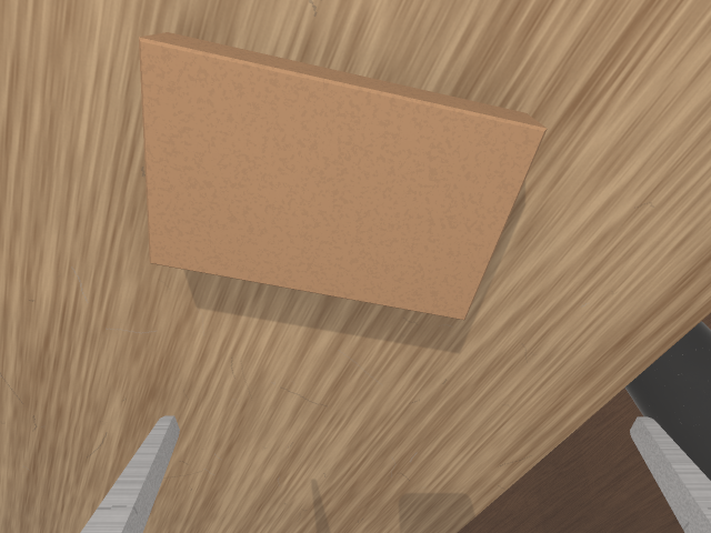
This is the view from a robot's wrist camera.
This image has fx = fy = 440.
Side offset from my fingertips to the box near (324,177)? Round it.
Probably 2 cm to the left.

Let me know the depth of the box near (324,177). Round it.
Looks like 13 cm.

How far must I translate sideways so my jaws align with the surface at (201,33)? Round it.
Looks like 6 cm to the left.

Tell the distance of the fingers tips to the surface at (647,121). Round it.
About 12 cm straight-line.

